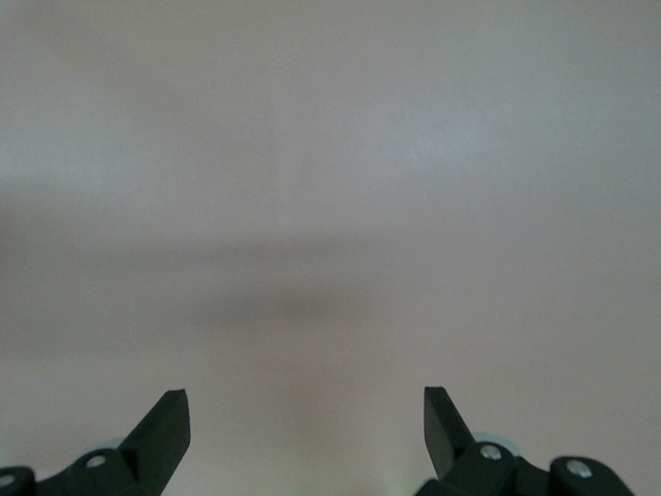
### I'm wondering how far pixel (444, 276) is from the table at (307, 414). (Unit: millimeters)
Somewhere around 316mm.

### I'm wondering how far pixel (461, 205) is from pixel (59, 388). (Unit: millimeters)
Somewhere around 739mm.

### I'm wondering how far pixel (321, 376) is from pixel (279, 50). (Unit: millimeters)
Somewhere around 494mm.

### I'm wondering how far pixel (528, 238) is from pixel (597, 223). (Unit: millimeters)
Somewhere around 95mm.

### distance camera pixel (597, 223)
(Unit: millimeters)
The depth is 557mm.

